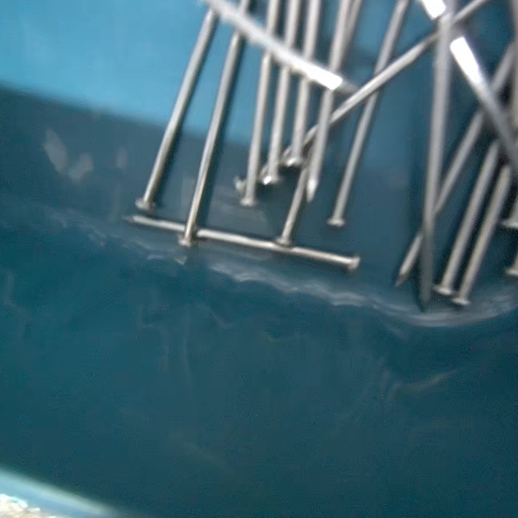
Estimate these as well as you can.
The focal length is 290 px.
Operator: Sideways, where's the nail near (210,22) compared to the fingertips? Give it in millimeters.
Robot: 14 to the left
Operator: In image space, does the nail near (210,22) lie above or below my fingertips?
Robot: above
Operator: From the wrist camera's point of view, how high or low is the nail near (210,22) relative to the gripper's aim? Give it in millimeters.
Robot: 107 up
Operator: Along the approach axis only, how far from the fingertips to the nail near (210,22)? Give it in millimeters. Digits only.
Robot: 30
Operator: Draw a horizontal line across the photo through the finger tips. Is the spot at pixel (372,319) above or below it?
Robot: above
